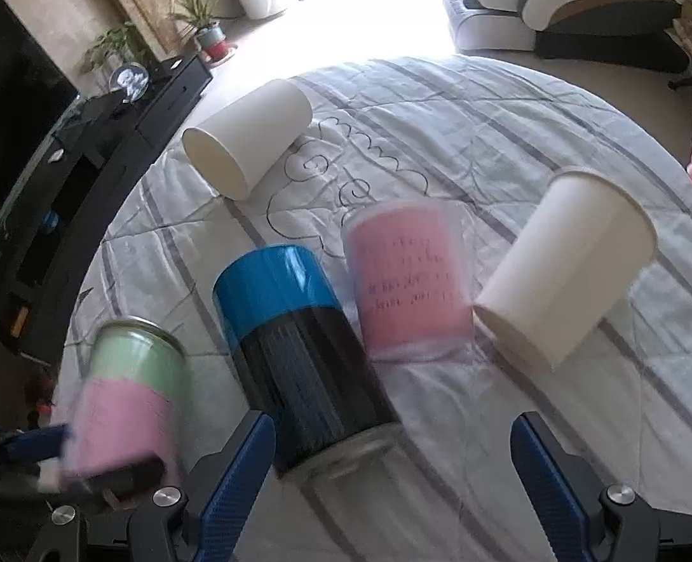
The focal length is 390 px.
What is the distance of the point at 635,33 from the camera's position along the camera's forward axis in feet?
3.437

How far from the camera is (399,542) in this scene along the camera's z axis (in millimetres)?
165

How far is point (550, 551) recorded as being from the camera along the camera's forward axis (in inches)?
5.52

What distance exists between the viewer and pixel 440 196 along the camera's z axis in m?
0.250

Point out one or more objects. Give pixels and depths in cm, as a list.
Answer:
- pink cup [408,283]: 17.4 cm
- quilted table cover [467,454]: 17.7 cm
- TV cabinet [81,188]: 130.9 cm

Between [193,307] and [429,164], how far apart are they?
0.636 feet

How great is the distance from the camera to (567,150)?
24.1 cm

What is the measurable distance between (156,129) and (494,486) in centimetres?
183.1

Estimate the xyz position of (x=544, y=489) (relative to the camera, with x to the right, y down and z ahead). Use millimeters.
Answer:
(49, 52, 78)

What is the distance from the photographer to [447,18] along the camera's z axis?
146.4 centimetres

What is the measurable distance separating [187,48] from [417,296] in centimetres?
233.2

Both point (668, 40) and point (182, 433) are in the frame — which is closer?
point (182, 433)

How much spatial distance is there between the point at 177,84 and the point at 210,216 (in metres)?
1.687

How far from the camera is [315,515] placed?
182mm

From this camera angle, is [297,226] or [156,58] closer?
[297,226]

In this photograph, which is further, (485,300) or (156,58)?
(156,58)

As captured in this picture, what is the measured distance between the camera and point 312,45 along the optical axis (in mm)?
1714

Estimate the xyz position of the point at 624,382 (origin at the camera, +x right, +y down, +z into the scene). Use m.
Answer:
(0.149, 0.052, 0.167)
